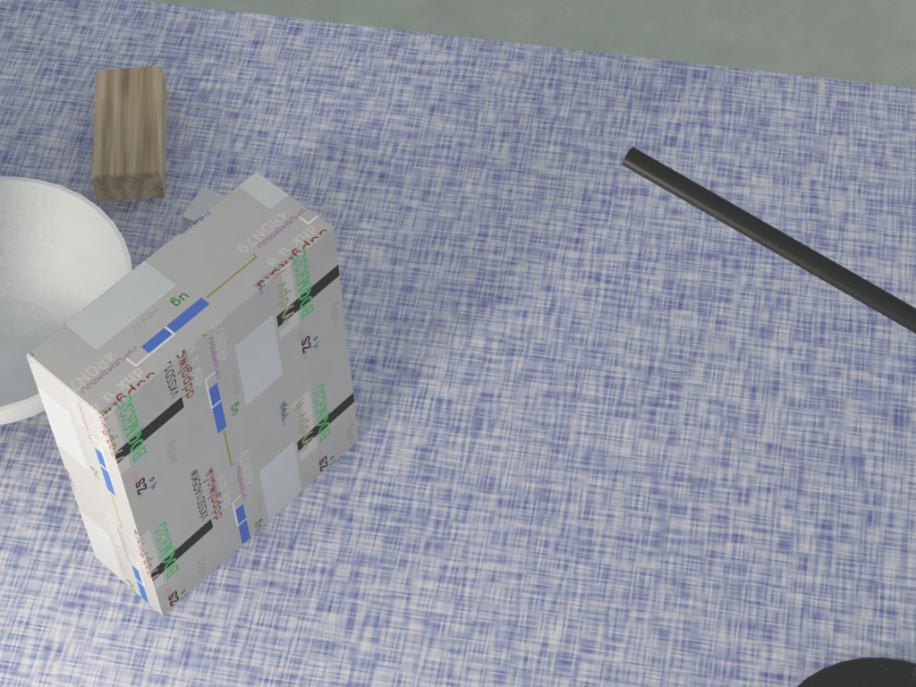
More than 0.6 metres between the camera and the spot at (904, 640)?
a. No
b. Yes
b.
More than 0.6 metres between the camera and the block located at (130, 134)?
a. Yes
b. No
a.
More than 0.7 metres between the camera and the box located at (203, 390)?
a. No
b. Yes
b.
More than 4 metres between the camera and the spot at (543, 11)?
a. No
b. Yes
a.
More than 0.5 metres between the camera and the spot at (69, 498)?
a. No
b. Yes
b.
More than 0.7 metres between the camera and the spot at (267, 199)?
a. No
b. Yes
b.
